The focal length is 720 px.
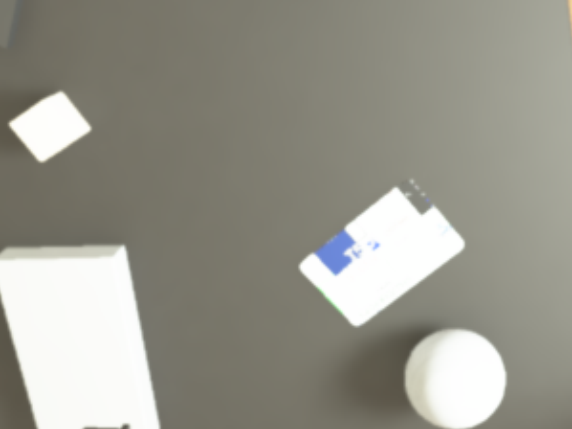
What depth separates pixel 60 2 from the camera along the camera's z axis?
40.7cm

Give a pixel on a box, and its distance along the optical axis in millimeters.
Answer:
[77, 339], 452 millimeters

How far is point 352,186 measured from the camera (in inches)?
16.49

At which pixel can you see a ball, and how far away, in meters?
(454, 378), 0.391 meters

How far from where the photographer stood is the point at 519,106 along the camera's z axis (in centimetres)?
39.1

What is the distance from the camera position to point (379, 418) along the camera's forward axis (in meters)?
0.469

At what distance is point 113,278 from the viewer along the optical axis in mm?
435

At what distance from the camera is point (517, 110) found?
0.392 meters

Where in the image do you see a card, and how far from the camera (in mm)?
[383, 253], 429 mm

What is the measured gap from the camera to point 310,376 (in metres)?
0.465

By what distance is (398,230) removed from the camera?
0.423 metres

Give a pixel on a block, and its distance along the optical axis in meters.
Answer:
(50, 125), 0.405 meters
